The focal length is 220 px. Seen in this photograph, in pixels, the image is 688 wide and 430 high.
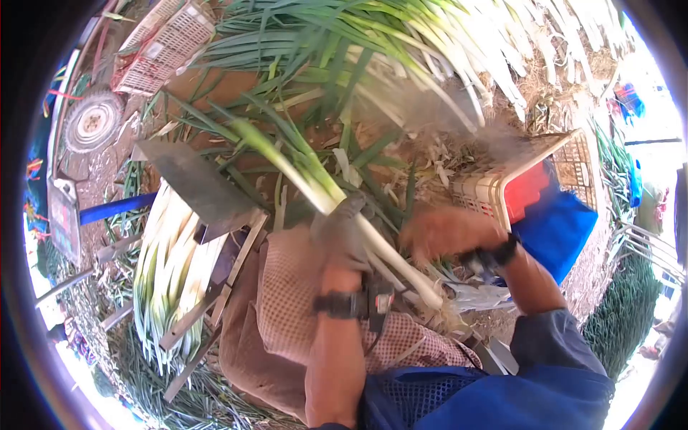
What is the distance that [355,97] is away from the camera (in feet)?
2.00

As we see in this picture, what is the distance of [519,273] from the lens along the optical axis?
0.859 ft

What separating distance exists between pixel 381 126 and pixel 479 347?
30.05 inches

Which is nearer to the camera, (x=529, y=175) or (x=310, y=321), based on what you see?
(x=310, y=321)

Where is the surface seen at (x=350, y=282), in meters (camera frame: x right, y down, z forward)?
(-0.010, 0.082, 0.273)

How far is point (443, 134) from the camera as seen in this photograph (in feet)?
1.95

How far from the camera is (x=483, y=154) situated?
646 mm

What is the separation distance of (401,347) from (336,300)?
162mm

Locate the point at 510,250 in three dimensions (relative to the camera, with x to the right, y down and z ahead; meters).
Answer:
(0.223, 0.047, 0.265)

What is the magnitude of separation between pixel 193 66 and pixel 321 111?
65.8 centimetres

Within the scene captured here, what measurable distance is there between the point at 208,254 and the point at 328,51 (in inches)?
23.71

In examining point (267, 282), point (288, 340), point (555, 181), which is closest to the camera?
point (288, 340)

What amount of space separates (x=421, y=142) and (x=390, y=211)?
23.4cm

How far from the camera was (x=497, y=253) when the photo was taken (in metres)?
0.28

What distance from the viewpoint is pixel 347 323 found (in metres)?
0.25

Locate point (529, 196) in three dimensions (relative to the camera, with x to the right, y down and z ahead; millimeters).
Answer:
(553, -71, 550)

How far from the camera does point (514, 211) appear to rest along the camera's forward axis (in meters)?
0.54

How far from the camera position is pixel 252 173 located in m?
0.67

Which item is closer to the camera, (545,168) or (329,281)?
(329,281)

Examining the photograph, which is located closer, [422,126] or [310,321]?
[310,321]

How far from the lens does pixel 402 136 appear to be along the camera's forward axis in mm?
653

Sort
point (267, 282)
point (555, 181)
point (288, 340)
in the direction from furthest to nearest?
point (555, 181) → point (267, 282) → point (288, 340)

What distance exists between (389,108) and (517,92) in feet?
1.21
